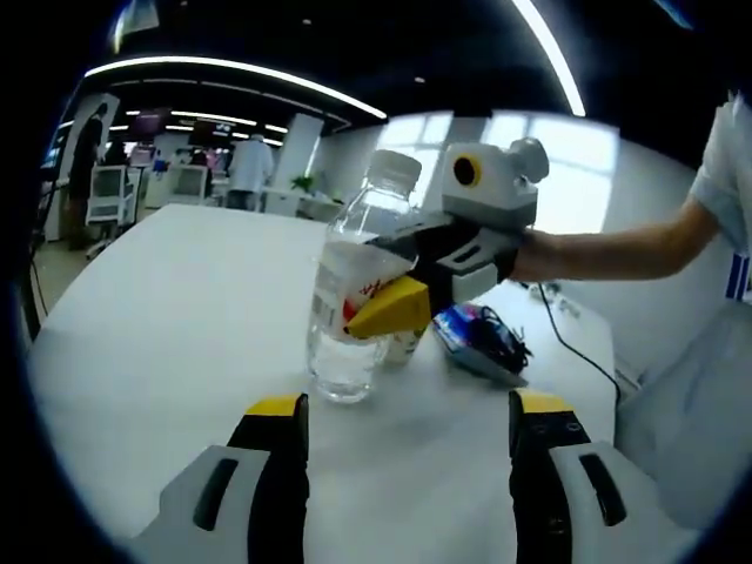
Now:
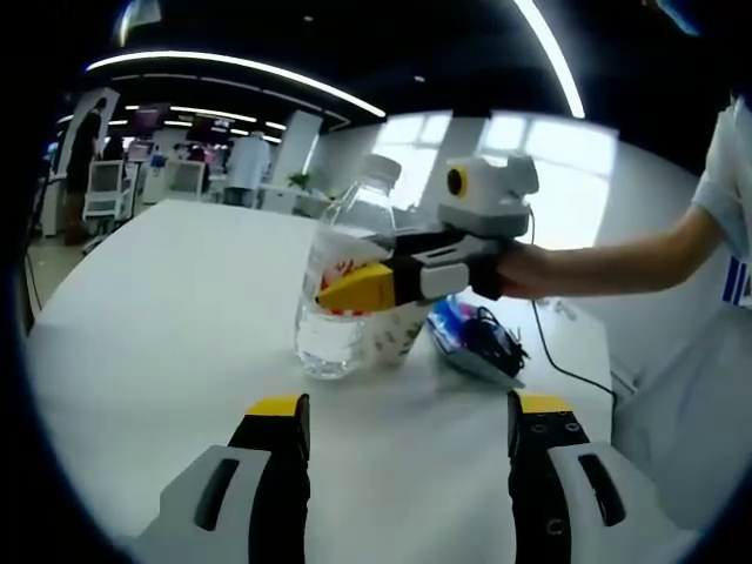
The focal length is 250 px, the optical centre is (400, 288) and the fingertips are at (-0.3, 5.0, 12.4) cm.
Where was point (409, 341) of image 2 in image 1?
[415, 340]
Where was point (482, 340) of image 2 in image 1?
[486, 339]
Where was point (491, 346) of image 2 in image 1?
[495, 345]
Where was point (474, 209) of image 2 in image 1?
[488, 200]
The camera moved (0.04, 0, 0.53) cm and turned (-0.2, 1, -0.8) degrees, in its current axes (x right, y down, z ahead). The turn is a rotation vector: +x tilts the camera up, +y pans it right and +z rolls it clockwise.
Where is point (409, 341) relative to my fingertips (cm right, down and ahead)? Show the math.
Same point in image 1: (415, 340)
Lens distortion: small
Without the rotation = (415, 340) rotated by (0.2, -1, 0.8) degrees = (410, 339)
Shift in y = 339 − 341 = -2 px, too small to triangulate
Depth ≈ 23.6 cm
Right of the camera = (x − centre x) × depth / focal length = (409 − 400) × 23.6 / 250 = 0.8 cm
Down from the camera = (y − centre y) × depth / focal length = (341 − 288) × 23.6 / 250 = 5.0 cm
From the fingertips = (right, down, depth) − fingertips = (0.8, 5.0, 23.6) − (-0.3, 5.0, 12.4) = (1.1, 0.0, 11.2) cm
Between the fingers? no
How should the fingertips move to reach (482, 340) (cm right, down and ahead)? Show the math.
Same point in image 1: (486, 339)
Lens distortion: small
Without the rotation = (486, 339) rotated by (0.2, -1, 0.8) degrees = (480, 339)
Shift in x = 480 − 482 = -2 px, too small to triangulate
Depth ≈ 28.8 cm
Right of the camera ≈ 9.9 cm
Down from the camera ≈ 6.2 cm
From the fingertips = (right, down, depth) − fingertips = (9.9, 6.2, 28.8) − (-0.3, 5.0, 12.4) = (10.2, 1.2, 16.4) cm
Between the fingers? no
